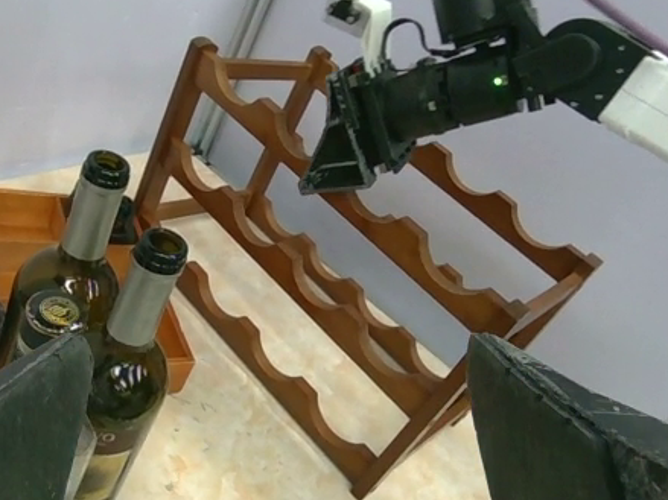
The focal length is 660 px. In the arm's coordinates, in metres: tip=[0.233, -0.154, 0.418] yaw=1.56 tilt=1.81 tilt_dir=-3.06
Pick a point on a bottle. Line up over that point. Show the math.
Bottle: at (128, 388)
Where the gripper would land: below the image
Gap right in the image ~ -0.019 m
Gap up in the image ~ 0.170 m
Image right, in the arm's axes = (cos(yaw), sin(yaw)) = (cos(1.56), sin(1.56)) = (0.011, 1.000)
Image up, in the arm's axes = (-sin(yaw), cos(yaw)) = (-1.000, 0.011)
Move = gap right * image right + gap up * image up = -0.019 * (0.011, 1.000) + 0.170 * (-1.000, 0.011) = (-0.170, -0.017) m
New position = tip + move = (0.233, -0.154) + (-0.170, -0.017) = (0.063, -0.171) m
Length of the move = sqrt((-0.170)**2 + (-0.017)**2) = 0.171 m
Lined up already (within 0.02 m)? 0.171 >= 0.02, so no
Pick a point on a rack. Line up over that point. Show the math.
Rack: at (432, 398)
Where the gripper would land: below the image
Gap right in the image ~ 0.236 m
Gap up in the image ~ 0.287 m
Image right, in the arm's axes = (cos(yaw), sin(yaw)) = (cos(1.56), sin(1.56)) = (0.011, 1.000)
Image up, in the arm's axes = (-sin(yaw), cos(yaw)) = (-1.000, 0.011)
Move = gap right * image right + gap up * image up = 0.236 * (0.011, 1.000) + 0.287 * (-1.000, 0.011) = (-0.284, 0.239) m
New position = tip + move = (0.233, -0.154) + (-0.284, 0.239) = (-0.051, 0.085) m
Length of the move = sqrt((-0.284)**2 + 0.239**2) = 0.371 m
Lined up already (within 0.02 m)? 0.371 >= 0.02, so no
